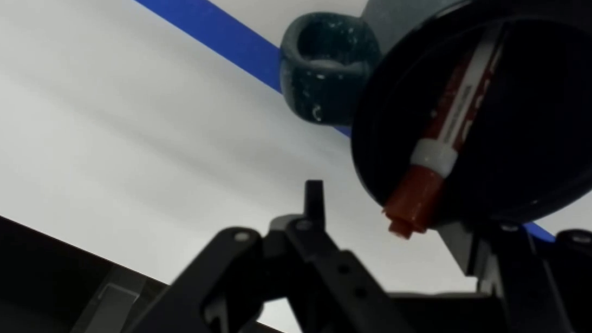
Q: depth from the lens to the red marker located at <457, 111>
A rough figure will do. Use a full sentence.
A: The red marker located at <457, 111> has a depth from the camera of 16 cm.
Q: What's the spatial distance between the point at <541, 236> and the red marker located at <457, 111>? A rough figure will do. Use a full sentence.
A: From the point at <541, 236> to the red marker located at <457, 111> it is 20 cm.
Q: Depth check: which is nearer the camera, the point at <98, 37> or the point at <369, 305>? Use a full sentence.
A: In the comparison between the point at <98, 37> and the point at <369, 305>, the closer to the camera is the point at <369, 305>.
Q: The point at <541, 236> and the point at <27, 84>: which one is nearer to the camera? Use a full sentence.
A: Between the point at <541, 236> and the point at <27, 84>, the one more in the foreground is the point at <27, 84>.
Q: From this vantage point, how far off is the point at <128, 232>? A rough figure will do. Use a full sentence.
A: In this image, the depth of the point at <128, 232> is roughly 34 cm.
